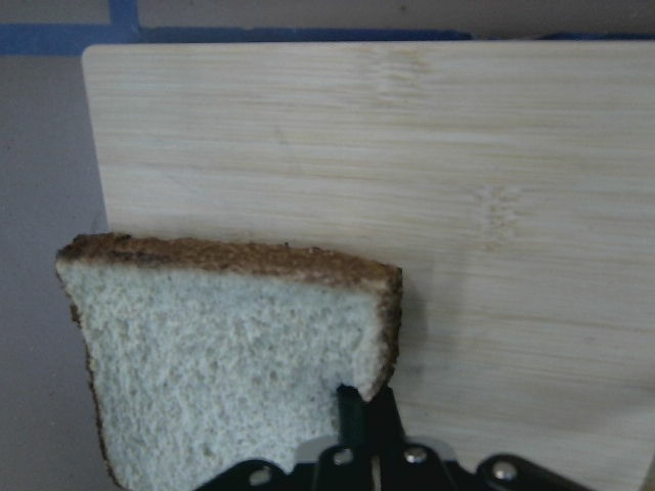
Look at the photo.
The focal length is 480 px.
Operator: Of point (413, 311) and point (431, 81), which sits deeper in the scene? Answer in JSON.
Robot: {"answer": "point (413, 311)"}
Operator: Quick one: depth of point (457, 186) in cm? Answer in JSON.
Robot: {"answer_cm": 13}
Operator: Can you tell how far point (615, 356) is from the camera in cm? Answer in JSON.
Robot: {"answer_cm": 14}
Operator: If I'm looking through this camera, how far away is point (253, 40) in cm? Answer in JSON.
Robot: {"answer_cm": 14}
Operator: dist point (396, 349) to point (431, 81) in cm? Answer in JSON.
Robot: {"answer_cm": 8}
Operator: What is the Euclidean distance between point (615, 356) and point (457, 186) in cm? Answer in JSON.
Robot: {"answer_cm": 7}
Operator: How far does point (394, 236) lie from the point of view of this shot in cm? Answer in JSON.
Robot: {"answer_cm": 14}
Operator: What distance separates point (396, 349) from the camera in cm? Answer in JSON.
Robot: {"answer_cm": 14}
